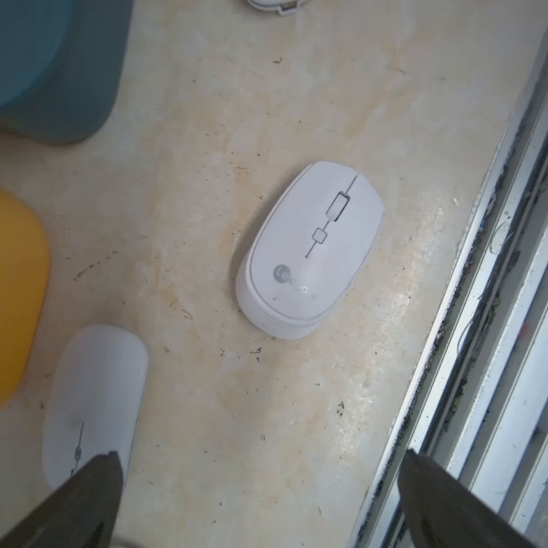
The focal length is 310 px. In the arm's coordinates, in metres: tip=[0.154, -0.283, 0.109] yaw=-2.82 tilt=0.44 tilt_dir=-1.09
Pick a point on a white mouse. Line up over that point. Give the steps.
White mouse: at (315, 238)
Going straight down, the gripper lands at: (261, 367)
Error right in the image ≈ 0.030 m
Error up in the image ≈ 0.072 m
Image right, in the arm's axes = (cos(yaw), sin(yaw)) = (cos(-2.82), sin(-2.82)) = (-0.949, -0.316)
Image up, in the arm's axes = (-sin(yaw), cos(yaw)) = (0.316, -0.949)
Move = error right × image right + error up × image up = 0.030 × (-0.949, -0.316) + 0.072 × (0.316, -0.949) = (-0.006, -0.078) m
Target = tip + move = (0.154, -0.283) + (-0.006, -0.078) = (0.148, -0.361) m
Length of the move = √((-0.006)² + (-0.078)²) = 0.078 m
Lined up before moving (within 0.02 m)? 0.078 ≥ 0.02, so no
